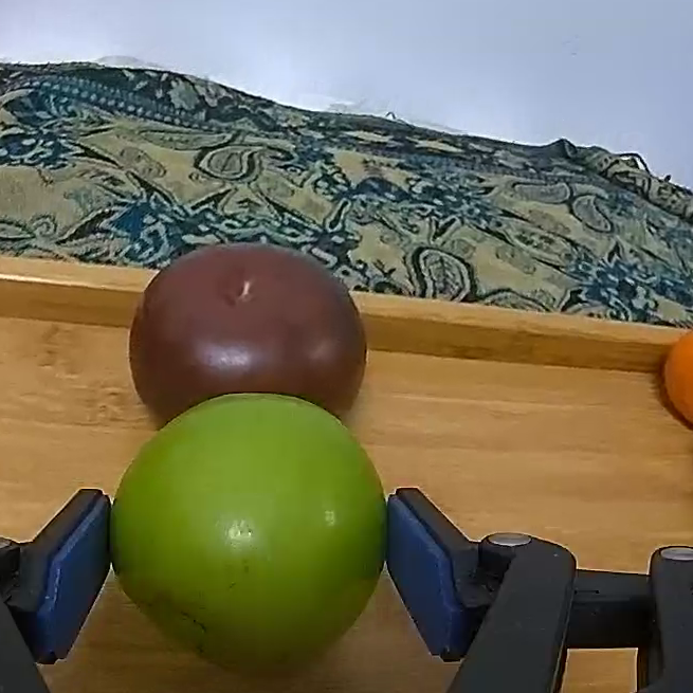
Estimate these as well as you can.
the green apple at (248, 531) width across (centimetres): 5.0
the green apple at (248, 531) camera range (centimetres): 12.5
